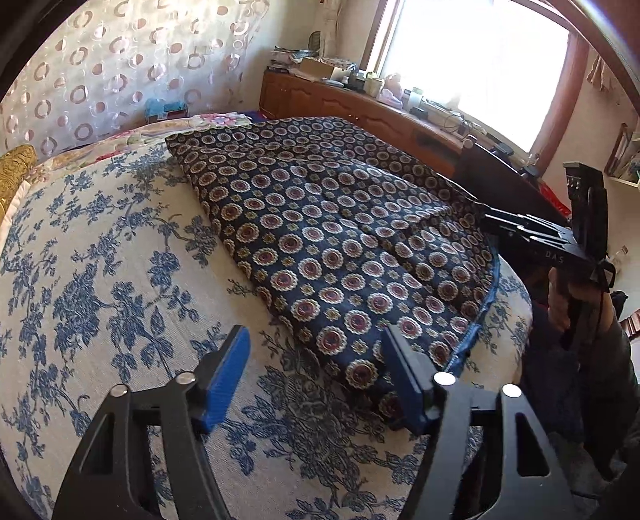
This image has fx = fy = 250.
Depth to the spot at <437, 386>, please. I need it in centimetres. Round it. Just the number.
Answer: 7
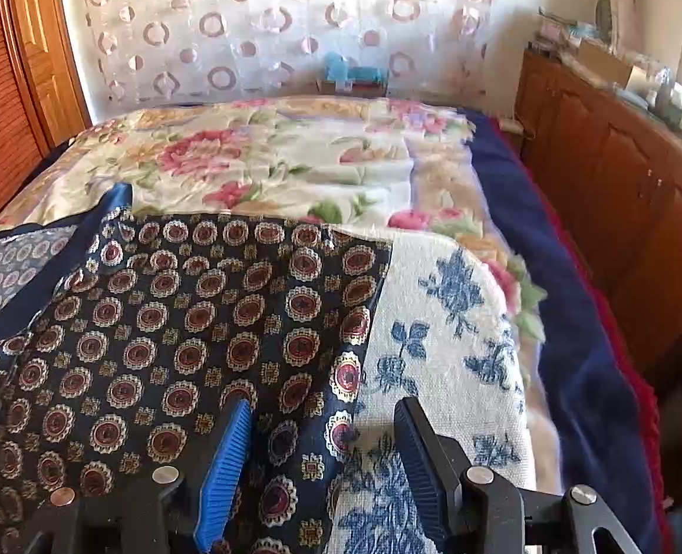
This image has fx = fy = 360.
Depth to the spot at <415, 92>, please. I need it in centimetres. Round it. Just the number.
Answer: 166
